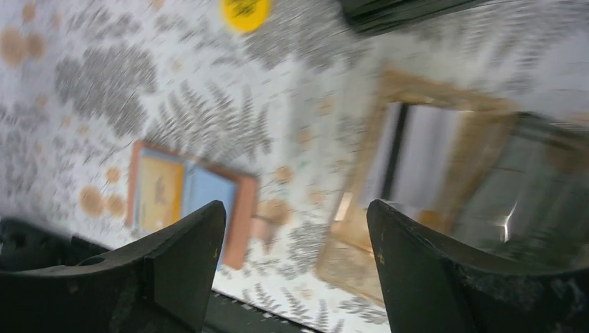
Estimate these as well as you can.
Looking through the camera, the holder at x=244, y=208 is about 0.316 meters away.
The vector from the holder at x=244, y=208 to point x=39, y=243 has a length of 0.304 meters.
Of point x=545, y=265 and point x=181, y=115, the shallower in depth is point x=545, y=265.
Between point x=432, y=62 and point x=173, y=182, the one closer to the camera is point x=432, y=62.
